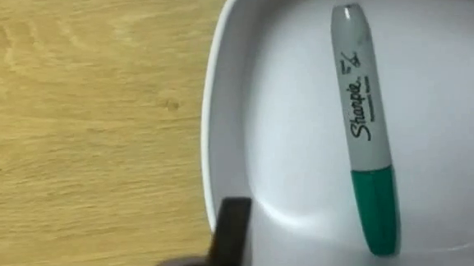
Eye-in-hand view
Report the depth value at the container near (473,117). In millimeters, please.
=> That's 327 mm.
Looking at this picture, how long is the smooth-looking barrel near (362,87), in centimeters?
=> My estimate is 14.4 cm.
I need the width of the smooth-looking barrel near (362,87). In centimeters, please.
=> Maybe 2.3 cm.
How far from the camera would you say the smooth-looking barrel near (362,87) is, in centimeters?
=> Around 32.9 cm.
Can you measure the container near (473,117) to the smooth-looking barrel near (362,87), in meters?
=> Around 0.062 m.
